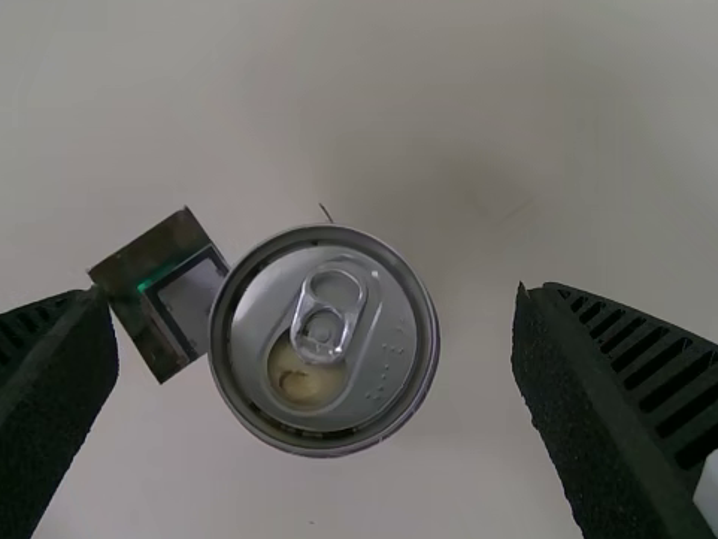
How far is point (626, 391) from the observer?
0.082m

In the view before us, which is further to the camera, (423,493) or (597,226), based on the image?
(597,226)

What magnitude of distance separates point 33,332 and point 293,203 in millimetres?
210

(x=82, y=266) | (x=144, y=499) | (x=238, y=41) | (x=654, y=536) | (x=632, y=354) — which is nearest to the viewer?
(x=654, y=536)

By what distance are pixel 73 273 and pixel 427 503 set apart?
205 mm

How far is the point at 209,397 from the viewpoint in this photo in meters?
0.279

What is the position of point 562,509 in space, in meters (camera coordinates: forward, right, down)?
(0.268, 0.093, 0.110)

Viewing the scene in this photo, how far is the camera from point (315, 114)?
0.311 m

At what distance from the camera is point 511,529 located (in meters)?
0.266

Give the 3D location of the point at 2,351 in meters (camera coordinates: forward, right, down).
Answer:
(0.090, -0.055, 0.013)

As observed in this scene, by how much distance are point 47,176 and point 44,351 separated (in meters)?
0.248

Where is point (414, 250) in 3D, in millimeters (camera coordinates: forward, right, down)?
(295, 28, -10)

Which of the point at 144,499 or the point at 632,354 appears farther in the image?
the point at 144,499

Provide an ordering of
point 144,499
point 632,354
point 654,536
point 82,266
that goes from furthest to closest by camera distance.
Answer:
point 82,266 > point 144,499 > point 632,354 > point 654,536

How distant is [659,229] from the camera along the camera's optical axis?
11.72 inches

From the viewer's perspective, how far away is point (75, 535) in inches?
10.46

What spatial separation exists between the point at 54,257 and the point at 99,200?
3.6cm

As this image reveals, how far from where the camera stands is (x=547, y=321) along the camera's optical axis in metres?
0.101

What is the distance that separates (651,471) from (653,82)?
30.4 cm

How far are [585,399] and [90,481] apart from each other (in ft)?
0.846

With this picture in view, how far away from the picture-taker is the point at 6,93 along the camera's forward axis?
0.314 metres

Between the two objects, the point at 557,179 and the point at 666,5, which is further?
the point at 666,5

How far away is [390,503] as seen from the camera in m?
0.269
